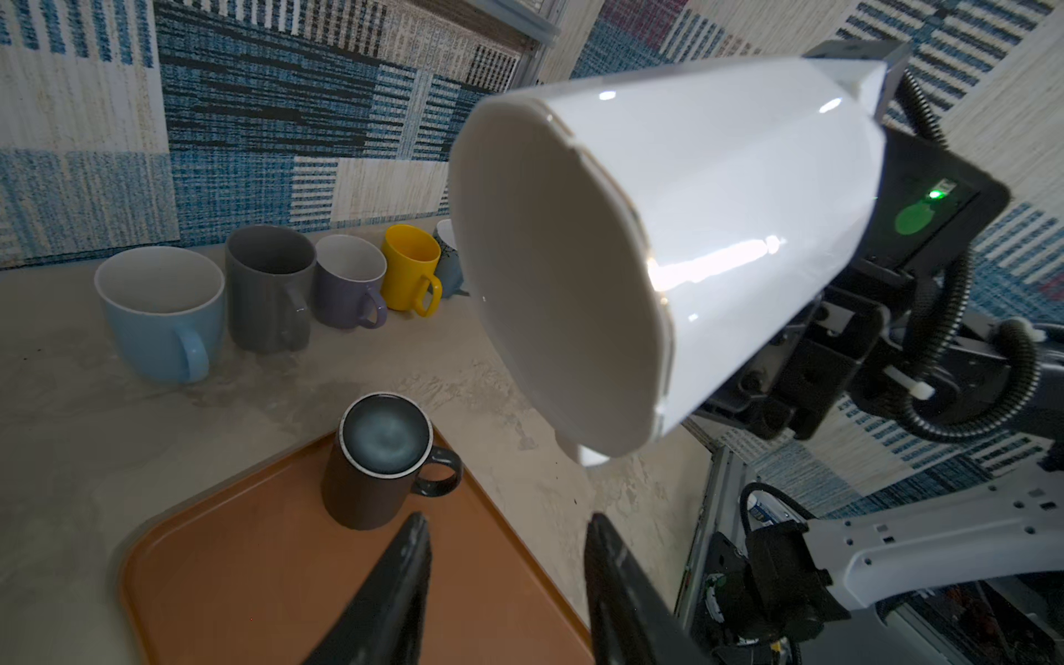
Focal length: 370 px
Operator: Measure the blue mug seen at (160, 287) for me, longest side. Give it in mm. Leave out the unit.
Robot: 118
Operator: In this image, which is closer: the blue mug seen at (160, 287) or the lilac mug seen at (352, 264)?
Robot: blue mug
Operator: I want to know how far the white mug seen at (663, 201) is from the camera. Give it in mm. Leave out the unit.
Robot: 58
